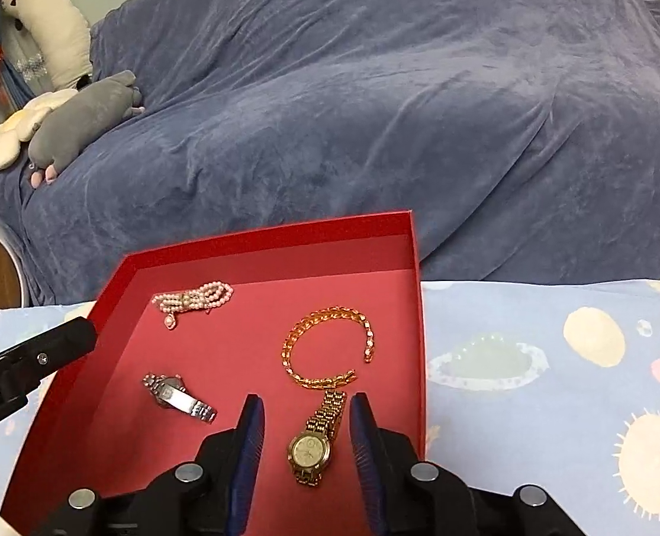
the point at [139, 507] z distance from camera - 59 mm
the point at [272, 438] observed depth - 188 mm
the point at [354, 493] distance to camera - 155 mm
the point at [407, 457] z-depth - 84 mm
far object the point at [218, 170] vs the point at [493, 312] - the point at [218, 170]
distance from camera to the point at [464, 245] - 635 mm
